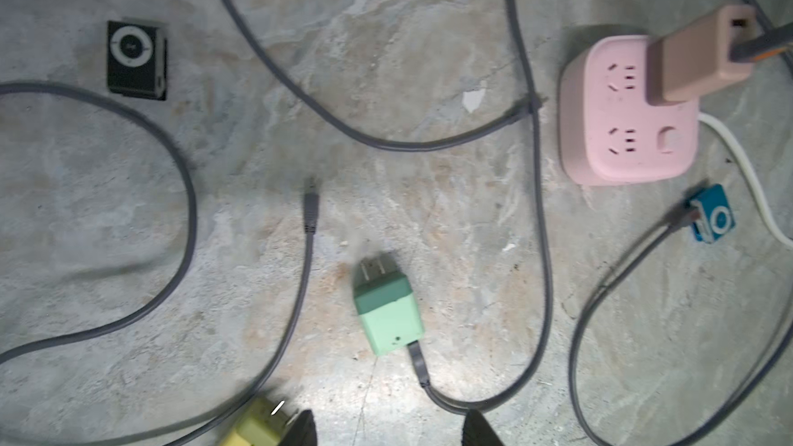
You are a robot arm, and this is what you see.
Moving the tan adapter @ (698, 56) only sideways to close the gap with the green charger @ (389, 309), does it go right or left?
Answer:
Left
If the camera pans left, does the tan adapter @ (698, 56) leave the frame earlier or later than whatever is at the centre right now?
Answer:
Earlier
